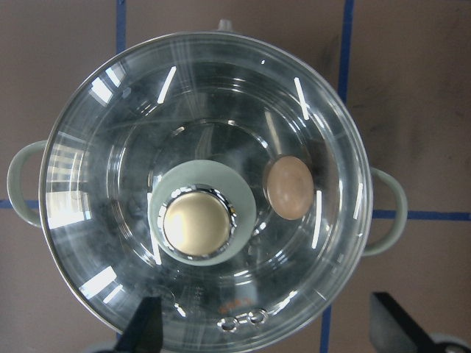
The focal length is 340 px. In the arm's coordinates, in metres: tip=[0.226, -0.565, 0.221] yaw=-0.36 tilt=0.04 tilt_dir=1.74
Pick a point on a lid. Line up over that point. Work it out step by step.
Lid: at (195, 224)
Going straight down, the gripper lands at: (254, 229)
Error right in the image ≈ -0.034 m
Error up in the image ≈ 0.033 m
Image right, in the arm's axes = (cos(yaw), sin(yaw)) = (cos(-0.36), sin(-0.36)) = (0.936, -0.352)
Image up, in the arm's axes = (-sin(yaw), cos(yaw)) = (0.352, 0.936)
Move = error right × image right + error up × image up = -0.034 × (0.936, -0.352) + 0.033 × (0.352, 0.936) = (-0.020, 0.043) m
Target = tip + move = (0.226, -0.565) + (-0.020, 0.043) = (0.206, -0.522) m
Distance to move = √((-0.020)² + 0.043²) = 0.047 m
Lined up already (within 0.02 m)? 0.047 ≥ 0.02, so no
